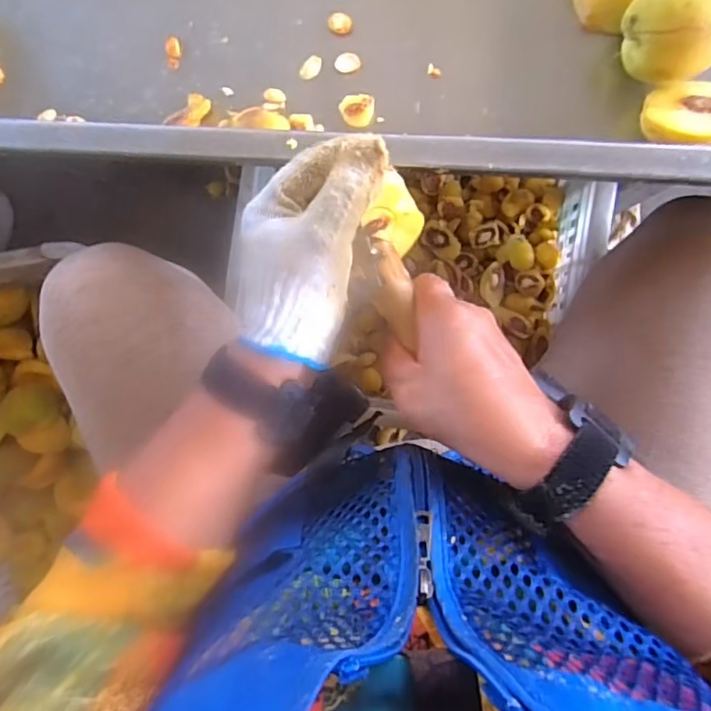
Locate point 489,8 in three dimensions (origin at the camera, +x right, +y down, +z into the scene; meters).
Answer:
(0.101, -0.263, 0.413)

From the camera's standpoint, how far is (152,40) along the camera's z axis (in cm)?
41.3

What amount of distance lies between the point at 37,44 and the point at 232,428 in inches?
13.33

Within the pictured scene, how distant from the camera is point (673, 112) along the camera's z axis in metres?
0.361

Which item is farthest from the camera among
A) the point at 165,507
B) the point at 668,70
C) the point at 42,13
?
the point at 42,13

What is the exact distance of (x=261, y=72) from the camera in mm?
414

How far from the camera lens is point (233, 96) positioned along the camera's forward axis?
0.417m

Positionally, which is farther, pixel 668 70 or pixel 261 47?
pixel 261 47

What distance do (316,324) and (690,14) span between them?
0.293m

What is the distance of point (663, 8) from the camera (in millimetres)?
335

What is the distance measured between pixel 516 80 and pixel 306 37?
16.2 cm

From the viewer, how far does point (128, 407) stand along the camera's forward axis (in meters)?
0.404

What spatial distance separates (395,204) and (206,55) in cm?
22.6

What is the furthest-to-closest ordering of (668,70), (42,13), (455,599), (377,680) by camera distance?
1. (42,13)
2. (668,70)
3. (455,599)
4. (377,680)

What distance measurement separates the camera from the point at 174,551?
286 mm

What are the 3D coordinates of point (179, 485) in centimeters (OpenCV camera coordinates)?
(-8.9, 6.5, 28.9)

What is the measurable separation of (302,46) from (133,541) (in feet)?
1.154

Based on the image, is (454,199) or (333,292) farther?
(454,199)

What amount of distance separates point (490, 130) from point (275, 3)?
0.614 feet

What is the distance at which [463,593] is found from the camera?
0.822 ft

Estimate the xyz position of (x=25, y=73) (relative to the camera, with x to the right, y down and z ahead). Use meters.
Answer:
(-0.249, -0.213, 0.415)

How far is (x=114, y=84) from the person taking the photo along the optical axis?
16.29 inches

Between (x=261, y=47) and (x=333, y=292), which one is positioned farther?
(x=261, y=47)
